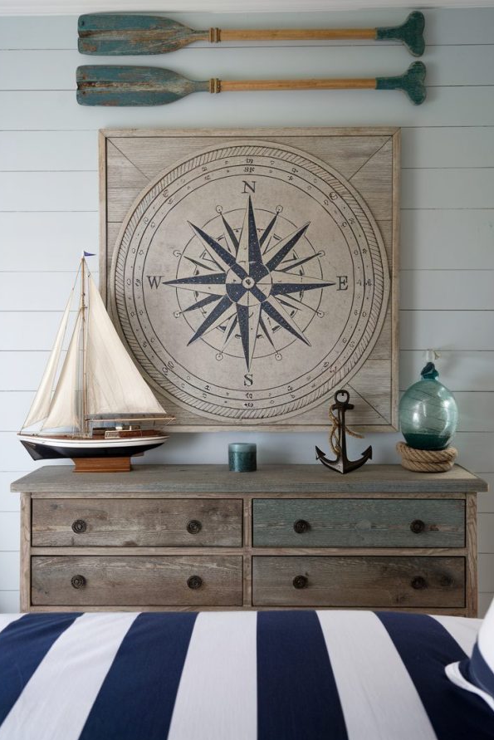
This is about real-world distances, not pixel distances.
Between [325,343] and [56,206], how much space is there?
1167mm

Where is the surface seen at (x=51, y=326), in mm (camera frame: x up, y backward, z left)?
(168, -2568, 762)

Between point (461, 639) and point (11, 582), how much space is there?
1980mm

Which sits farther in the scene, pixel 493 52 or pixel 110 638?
pixel 493 52

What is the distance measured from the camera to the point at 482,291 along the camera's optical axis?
2530 millimetres

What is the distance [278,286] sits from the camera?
8.25ft

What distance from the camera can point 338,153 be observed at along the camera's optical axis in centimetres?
248

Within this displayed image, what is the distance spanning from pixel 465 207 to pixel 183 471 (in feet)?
4.77

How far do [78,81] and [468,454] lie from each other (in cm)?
207

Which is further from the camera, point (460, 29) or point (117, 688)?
point (460, 29)

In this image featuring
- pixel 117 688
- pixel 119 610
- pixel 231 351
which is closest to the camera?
pixel 117 688

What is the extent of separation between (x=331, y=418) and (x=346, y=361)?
0.79 feet

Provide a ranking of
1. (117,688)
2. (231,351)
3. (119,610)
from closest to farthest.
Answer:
(117,688), (119,610), (231,351)

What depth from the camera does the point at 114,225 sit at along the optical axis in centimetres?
252

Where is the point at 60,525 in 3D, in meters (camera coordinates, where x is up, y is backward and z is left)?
(-0.51, -2.18, 0.61)

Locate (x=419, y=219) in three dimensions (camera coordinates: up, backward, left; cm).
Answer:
(58, -253, -66)

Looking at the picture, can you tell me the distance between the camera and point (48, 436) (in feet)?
7.59

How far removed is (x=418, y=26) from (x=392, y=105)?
0.96 ft

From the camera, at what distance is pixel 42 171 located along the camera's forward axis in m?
2.55

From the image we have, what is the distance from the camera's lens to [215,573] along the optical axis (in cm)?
217

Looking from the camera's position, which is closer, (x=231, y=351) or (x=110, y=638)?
(x=110, y=638)

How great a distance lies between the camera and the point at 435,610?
2.15 meters

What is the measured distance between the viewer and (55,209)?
2.55 m
